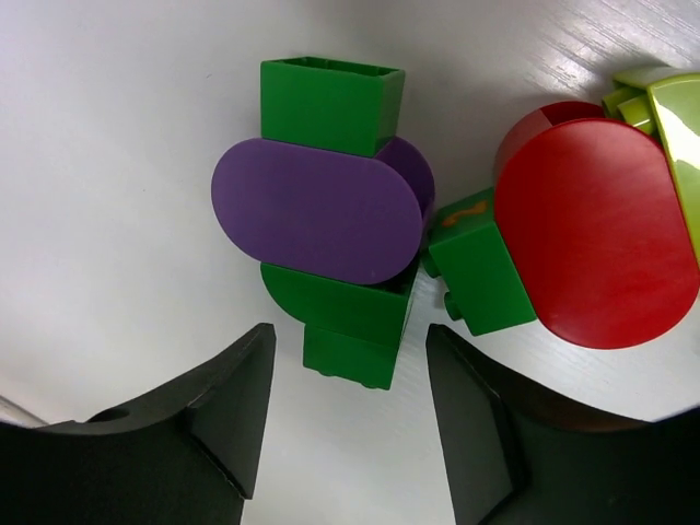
Where is the green lego near [467, 252] left-right relative to the gripper fingers, and how far?
Right by 0.032m
